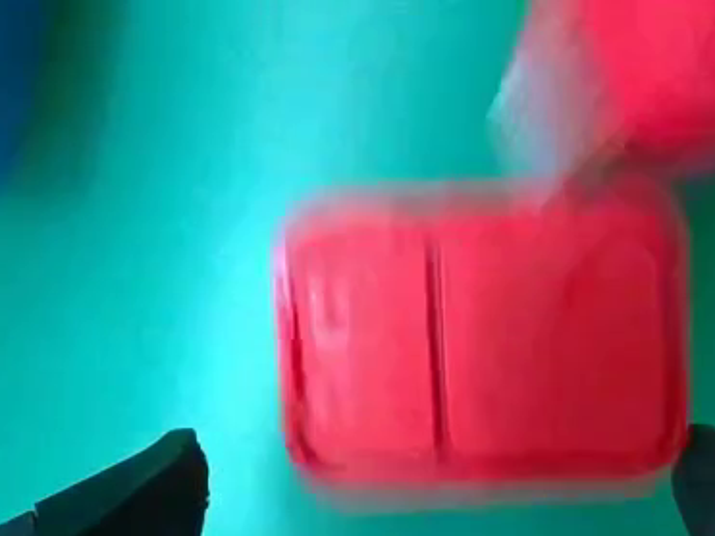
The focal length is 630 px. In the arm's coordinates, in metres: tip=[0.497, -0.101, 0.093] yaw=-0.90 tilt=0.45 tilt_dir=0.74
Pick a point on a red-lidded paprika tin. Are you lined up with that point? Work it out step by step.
Red-lidded paprika tin: pixel (482, 332)
Spot straight below the gripper: (441, 461)
Error right in the picture ≈ 0.006 m
Error up in the picture ≈ 0.021 m
Picture right, in the arm's axes = (cos(yaw), sin(yaw)) = (cos(-0.90), sin(-0.90)) = (0.622, -0.783)
Picture up, in the arm's axes = (-sin(yaw), cos(yaw)) = (0.783, 0.622)
Move = error right × picture right + error up × picture up = 0.006 × (0.622, -0.783) + 0.021 × (0.783, 0.622) = (0.020, 0.008) m
New position = tip + move = (0.497, -0.101) + (0.020, 0.008) = (0.517, -0.093) m
Distance to move = √(0.020² + 0.008²) = 0.022 m
Lined up (within 0.02 m)? 0.022 ≥ 0.02, so no
